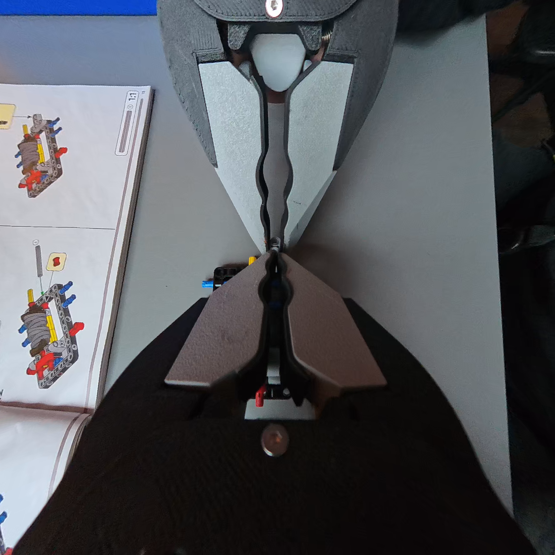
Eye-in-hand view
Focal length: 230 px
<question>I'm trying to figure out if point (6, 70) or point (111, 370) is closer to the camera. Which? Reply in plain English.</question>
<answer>Point (111, 370).</answer>
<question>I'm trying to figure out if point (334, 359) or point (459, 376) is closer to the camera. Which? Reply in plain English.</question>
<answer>Point (334, 359).</answer>
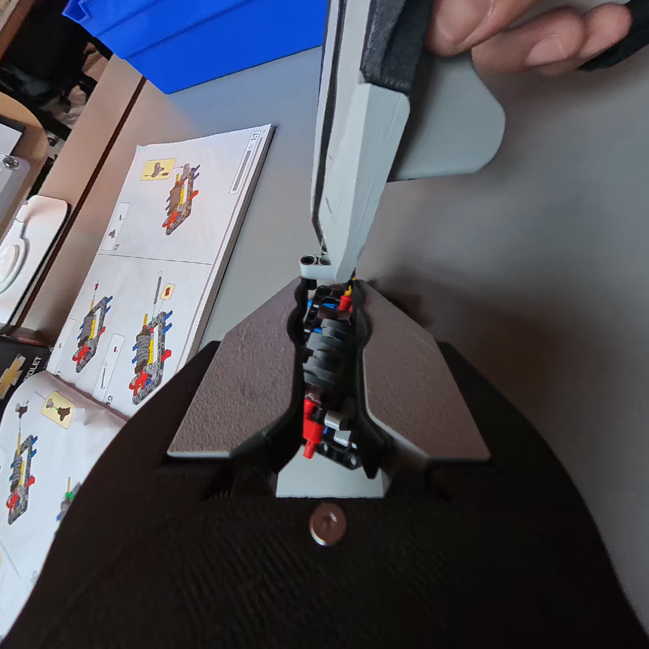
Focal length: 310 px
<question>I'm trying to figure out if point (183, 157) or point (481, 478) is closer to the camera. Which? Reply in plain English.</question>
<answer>Point (481, 478).</answer>
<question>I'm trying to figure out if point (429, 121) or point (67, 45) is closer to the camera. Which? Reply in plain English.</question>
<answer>Point (429, 121).</answer>
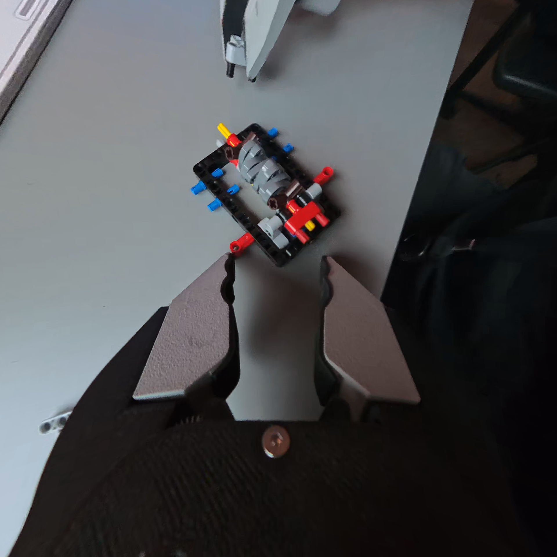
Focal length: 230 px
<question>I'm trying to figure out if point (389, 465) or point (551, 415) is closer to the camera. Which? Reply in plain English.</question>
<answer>Point (389, 465).</answer>
